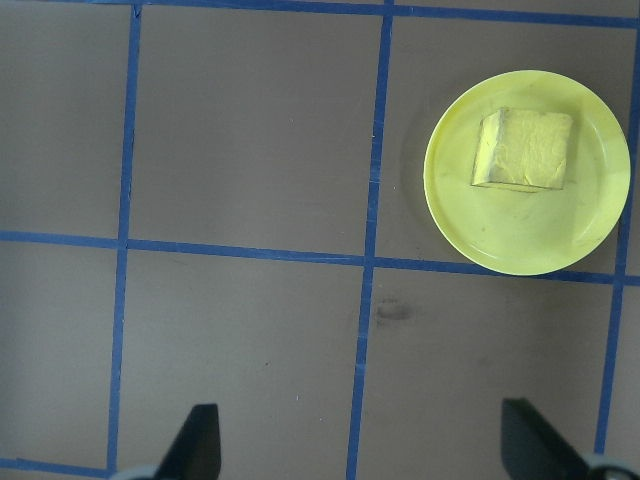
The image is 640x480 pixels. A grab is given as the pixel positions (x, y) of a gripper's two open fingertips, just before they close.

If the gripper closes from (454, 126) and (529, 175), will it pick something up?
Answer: No

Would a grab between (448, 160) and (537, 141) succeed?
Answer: No

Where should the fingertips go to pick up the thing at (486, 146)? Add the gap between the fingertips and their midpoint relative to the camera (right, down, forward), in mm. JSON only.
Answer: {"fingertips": [[509, 199], [525, 106]], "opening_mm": 82, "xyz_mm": [170, -76, 407]}

